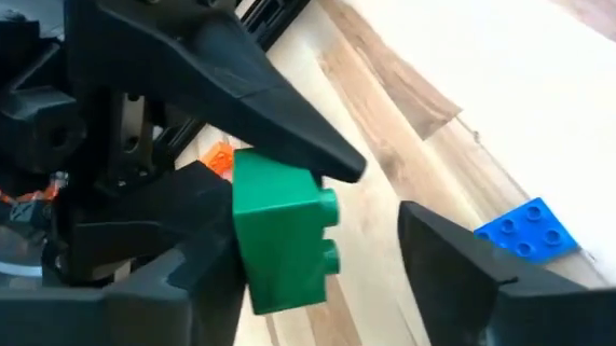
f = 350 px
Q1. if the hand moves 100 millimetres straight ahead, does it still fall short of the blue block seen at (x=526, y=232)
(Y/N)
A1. N

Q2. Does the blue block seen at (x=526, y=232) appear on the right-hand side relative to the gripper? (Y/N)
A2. Y

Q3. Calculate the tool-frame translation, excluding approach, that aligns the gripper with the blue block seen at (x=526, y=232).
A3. right by 132 millimetres, down by 58 millimetres

